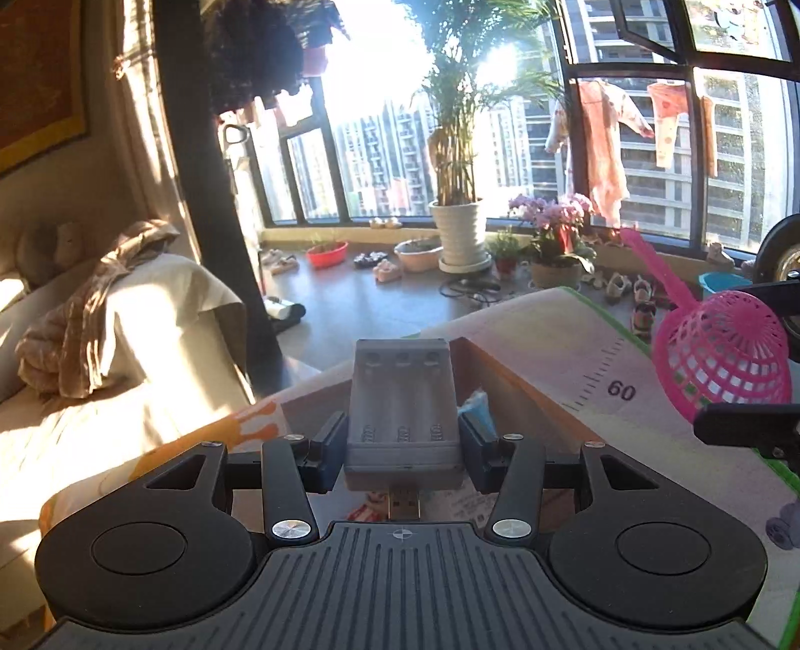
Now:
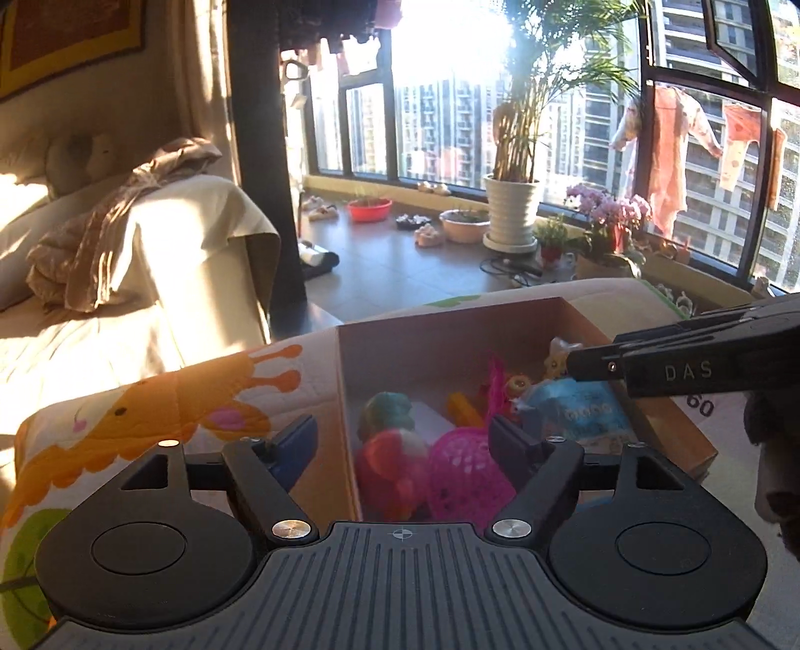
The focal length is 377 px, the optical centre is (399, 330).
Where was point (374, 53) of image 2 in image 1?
[307, 100]
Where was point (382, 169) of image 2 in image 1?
[334, 211]
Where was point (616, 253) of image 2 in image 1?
[566, 253]
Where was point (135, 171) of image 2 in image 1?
[103, 260]
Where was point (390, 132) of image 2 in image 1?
[335, 175]
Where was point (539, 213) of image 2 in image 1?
[488, 229]
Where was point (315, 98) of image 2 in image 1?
[259, 152]
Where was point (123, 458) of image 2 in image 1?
hidden
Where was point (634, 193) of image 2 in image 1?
[575, 191]
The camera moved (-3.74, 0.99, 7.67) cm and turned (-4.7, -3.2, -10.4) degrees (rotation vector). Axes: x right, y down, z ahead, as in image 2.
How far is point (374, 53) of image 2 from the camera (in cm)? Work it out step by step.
Match in image 1: (307, 100)
Lens distortion: too large to triangulate
Depth by eye ≈ 232.0 cm
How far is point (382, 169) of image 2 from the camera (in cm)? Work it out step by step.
Match in image 1: (334, 211)
Lens distortion: too large to triangulate
Depth by eye ≈ 313.6 cm
